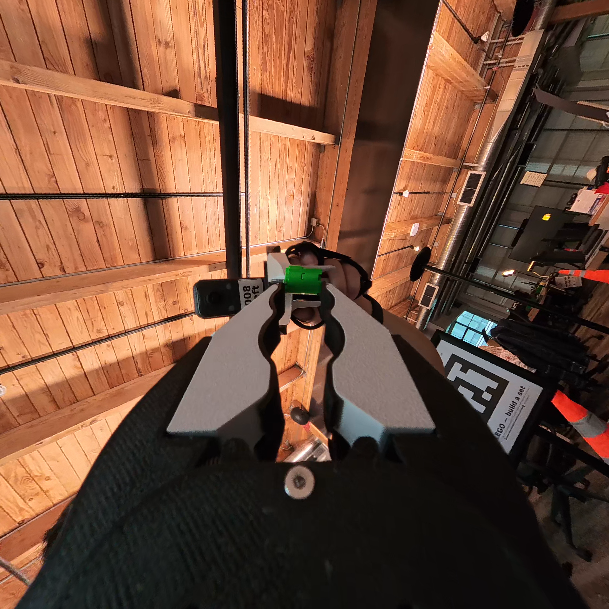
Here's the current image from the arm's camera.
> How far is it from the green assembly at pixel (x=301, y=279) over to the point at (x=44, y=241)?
~251 centimetres.
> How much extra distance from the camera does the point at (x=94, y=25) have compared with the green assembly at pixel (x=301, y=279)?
~143 centimetres.
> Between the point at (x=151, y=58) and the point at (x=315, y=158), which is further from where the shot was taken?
The point at (x=315, y=158).
